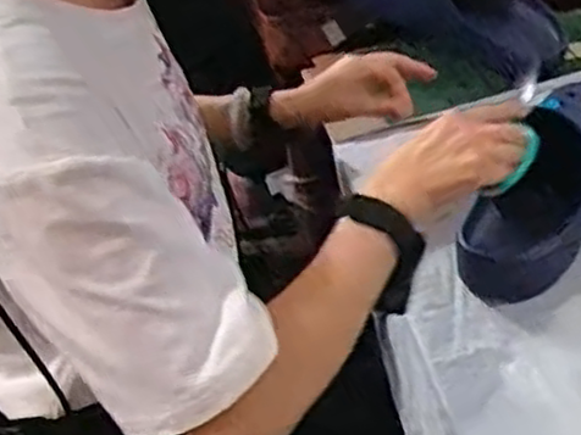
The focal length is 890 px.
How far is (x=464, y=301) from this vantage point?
74.7 cm

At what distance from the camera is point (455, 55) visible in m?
1.156

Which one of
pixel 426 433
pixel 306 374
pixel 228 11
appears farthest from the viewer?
pixel 228 11

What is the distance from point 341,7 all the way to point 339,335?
613mm

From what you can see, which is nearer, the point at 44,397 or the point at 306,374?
the point at 306,374

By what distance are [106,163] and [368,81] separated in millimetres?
417

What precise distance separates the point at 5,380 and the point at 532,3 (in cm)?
74.6

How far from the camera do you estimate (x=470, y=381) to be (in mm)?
685

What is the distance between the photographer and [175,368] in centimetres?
54.3

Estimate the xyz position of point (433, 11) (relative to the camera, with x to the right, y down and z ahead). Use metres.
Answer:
(0.179, -0.257, 1.099)

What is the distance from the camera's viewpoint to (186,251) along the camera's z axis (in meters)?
0.543

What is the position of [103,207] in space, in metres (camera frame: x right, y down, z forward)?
(-0.108, -0.006, 0.521)

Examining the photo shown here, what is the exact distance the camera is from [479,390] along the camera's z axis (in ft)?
2.214

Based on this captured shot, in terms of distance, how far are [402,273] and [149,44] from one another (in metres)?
0.264

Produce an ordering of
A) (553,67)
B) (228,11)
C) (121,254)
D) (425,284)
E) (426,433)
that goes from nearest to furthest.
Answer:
(121,254), (426,433), (425,284), (553,67), (228,11)

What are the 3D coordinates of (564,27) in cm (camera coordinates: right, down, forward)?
(35.2, -24.5, 112.3)

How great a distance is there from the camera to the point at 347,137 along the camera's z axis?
0.992 m

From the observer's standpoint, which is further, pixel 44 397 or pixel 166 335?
pixel 44 397

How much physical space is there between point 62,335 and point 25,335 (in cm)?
12.1

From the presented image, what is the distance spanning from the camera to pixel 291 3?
1.140 metres

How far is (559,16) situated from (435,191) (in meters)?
0.553

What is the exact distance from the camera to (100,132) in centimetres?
52.0

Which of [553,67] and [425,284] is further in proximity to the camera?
[553,67]
